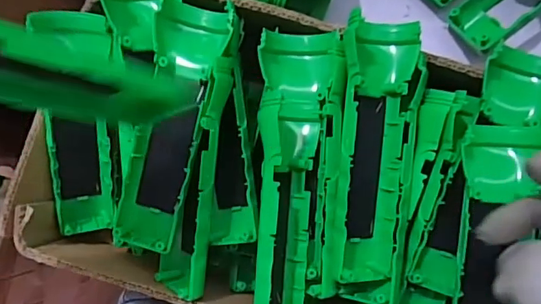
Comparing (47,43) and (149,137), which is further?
(149,137)

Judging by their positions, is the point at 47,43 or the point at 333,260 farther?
the point at 333,260

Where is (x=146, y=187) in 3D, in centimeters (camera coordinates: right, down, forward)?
(-8.7, 2.5, 33.0)

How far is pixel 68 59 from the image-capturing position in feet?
0.680

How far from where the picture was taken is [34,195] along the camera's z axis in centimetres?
34.0

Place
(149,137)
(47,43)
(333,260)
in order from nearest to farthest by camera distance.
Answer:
(47,43) → (333,260) → (149,137)

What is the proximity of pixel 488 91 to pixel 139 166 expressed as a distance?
0.232 m

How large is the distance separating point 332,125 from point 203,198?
9.6 cm

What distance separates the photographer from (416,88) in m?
0.305

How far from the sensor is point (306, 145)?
31.7 cm

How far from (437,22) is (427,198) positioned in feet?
0.440

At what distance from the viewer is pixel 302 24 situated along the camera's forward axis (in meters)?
0.329

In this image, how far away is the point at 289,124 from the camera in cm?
31.4

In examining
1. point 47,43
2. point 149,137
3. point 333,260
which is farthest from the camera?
point 149,137

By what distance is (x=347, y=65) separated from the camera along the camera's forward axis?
290 millimetres

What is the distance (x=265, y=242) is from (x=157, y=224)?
0.087 meters

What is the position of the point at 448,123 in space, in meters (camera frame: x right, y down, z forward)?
(0.111, -0.017, 0.303)

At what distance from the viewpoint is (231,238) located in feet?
1.094

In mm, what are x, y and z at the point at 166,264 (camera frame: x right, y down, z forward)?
(-76, 83, 341)

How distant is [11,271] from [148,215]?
1.021 feet

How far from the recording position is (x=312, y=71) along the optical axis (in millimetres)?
319

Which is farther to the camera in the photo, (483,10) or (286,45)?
(483,10)
